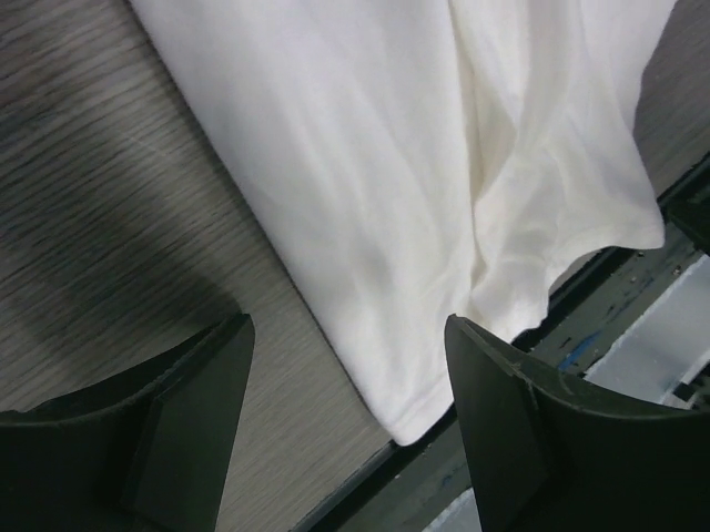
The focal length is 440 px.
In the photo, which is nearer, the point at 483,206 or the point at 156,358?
the point at 156,358

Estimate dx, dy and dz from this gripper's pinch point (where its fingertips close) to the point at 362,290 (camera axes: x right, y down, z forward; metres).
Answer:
(0.006, -0.009, 0.025)

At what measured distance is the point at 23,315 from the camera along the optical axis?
0.111 meters

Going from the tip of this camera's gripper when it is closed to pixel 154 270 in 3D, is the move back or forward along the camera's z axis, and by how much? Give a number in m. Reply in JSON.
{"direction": "back", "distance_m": 0.023}

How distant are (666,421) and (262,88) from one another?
0.362ft

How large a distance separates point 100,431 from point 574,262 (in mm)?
283

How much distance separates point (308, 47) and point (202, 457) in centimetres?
10.8

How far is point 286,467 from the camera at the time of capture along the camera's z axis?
0.208 m

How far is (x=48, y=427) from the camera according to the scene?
0.164 ft

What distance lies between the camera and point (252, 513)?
0.209 metres

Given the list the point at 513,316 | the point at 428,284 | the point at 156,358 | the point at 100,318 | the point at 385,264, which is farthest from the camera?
the point at 513,316

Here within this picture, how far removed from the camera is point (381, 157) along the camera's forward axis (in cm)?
15.1

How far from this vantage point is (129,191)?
11.2 cm

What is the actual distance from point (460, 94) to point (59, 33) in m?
0.116

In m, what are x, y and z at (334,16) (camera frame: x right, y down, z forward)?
(-0.006, -0.067, 0.115)

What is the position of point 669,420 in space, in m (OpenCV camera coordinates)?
(0.032, 0.016, 0.045)

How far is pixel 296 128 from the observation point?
127 millimetres

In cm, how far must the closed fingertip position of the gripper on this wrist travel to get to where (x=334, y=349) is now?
4.0

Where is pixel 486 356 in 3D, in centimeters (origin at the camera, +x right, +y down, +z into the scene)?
(3.1, 2.1, 10.3)

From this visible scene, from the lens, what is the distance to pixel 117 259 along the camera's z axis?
118mm

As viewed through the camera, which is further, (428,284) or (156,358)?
(428,284)

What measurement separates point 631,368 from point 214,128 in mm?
537

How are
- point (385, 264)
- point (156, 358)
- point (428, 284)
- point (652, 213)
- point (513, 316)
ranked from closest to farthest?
point (156, 358)
point (385, 264)
point (428, 284)
point (513, 316)
point (652, 213)

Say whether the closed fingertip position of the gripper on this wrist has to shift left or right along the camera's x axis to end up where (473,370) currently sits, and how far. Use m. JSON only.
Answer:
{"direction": "right", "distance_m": 0.034}

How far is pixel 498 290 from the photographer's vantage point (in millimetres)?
214

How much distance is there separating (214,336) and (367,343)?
3.42 inches
